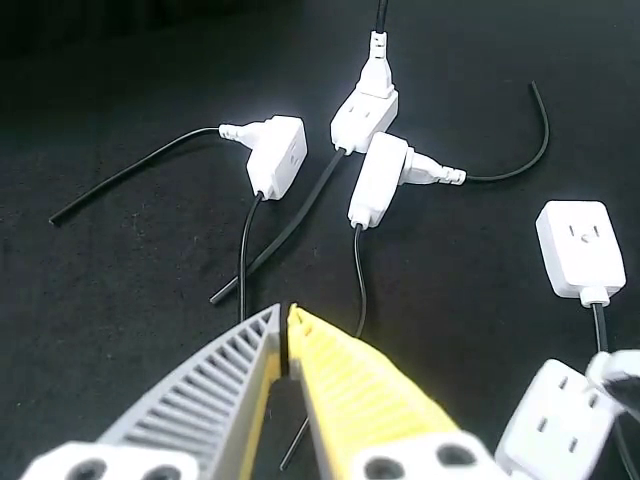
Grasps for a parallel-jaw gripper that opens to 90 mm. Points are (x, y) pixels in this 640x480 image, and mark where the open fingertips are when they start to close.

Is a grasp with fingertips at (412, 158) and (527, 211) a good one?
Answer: No

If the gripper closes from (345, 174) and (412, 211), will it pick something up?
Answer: Yes

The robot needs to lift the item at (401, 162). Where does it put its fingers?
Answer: [[338, 185], [406, 225]]

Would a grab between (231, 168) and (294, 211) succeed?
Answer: Yes

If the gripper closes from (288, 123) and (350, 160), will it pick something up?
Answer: No

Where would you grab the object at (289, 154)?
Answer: [[225, 189], [321, 180]]

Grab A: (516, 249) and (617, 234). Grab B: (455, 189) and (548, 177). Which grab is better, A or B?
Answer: A

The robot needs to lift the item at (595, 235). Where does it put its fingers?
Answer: [[526, 279], [634, 281]]

